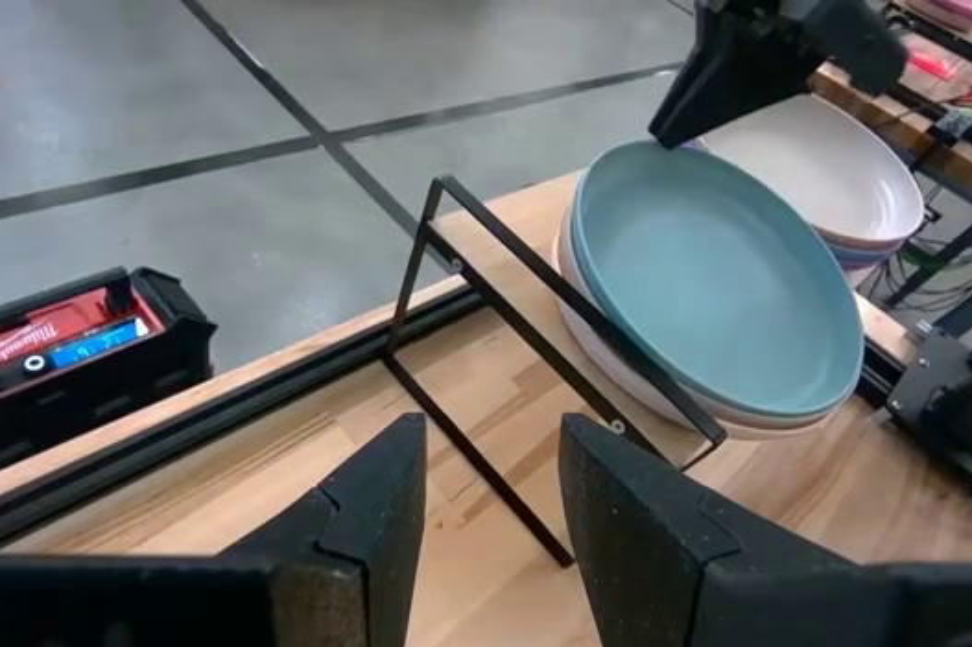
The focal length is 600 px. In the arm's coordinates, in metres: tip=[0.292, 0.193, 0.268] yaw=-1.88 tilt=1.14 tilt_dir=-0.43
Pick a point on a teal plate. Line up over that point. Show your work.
Teal plate: pixel (711, 270)
Where the gripper would land: below the picture
Error right in the picture: about 0.180 m
Error up in the picture: about 0.220 m
Picture right, in the arm's axes = (cos(yaw), sin(yaw)) = (cos(-1.88), sin(-1.88)) = (-0.304, -0.953)
Picture up, in the arm's axes = (-sin(yaw), cos(yaw)) = (0.953, -0.304)
Move = error right * picture right + error up * picture up = 0.180 * (-0.304, -0.953) + 0.220 * (0.953, -0.304) = (0.155, -0.238) m
New position = tip + move = (0.292, 0.193) + (0.155, -0.238) = (0.447, -0.045) m
Distance to move = sqrt(0.155^2 + (-0.238)^2) = 0.284 m
Already lined up (within 0.02 m)? 0.284 >= 0.02, so no
